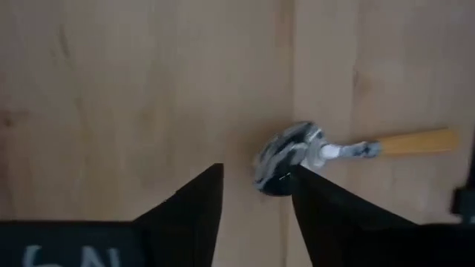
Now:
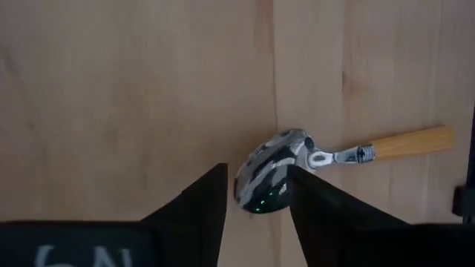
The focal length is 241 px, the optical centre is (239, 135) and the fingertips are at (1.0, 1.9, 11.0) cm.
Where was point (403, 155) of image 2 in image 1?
[406, 153]
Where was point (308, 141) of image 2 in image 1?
[319, 134]
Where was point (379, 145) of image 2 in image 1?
[384, 143]
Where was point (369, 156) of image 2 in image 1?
[374, 152]
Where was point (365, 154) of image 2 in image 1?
[370, 150]
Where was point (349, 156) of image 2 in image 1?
[356, 151]
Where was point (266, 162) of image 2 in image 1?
[280, 151]
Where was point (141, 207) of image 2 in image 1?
[164, 188]
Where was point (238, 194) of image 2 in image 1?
[255, 179]
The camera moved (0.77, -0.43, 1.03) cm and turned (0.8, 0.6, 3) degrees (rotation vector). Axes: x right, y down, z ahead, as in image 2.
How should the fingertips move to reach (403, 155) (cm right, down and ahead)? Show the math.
Match in image 1: (406, 153)
Lens distortion: small
Without the rotation = (406, 153) rotated by (-0.8, -0.6, -3) degrees = (403, 148)
Parallax in y = 148 - 155 = -7 px, too small to triangulate
Depth by eye ≈ 16.0 cm
Right of the camera = (x - centre x) · depth / focal length = (403 - 239) · 16.0 / 241 = 10.9 cm
Down from the camera = (y - centre y) · depth / focal length = (155 - 135) · 16.0 / 241 = 1.3 cm
Offset = (right, down, depth) - fingertips = (10.9, 1.3, 16.0) - (1.0, 1.9, 11.0) = (9.9, -0.6, 5.0) cm
Would the fingertips close on that exact spot? no
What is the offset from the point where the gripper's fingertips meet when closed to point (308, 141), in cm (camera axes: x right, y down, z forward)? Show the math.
Match in image 1: (319, 134)
Lens distortion: small
Without the rotation = (319, 134) rotated by (-0.8, -0.6, -3) degrees = (316, 133)
Parallax in x = 316 - 308 = 8 px, too small to triangulate
Depth by eye ≈ 11.9 cm
Right of the camera = (x - centre x) · depth / focal length = (308 - 239) · 11.9 / 241 = 3.4 cm
Down from the camera = (y - centre y) · depth / focal length = (141 - 135) · 11.9 / 241 = 0.3 cm
Offset = (right, down, depth) - fingertips = (3.4, 0.3, 11.9) - (1.0, 1.9, 11.0) = (2.4, -1.6, 0.9) cm
Would the fingertips close on that exact spot? maybe
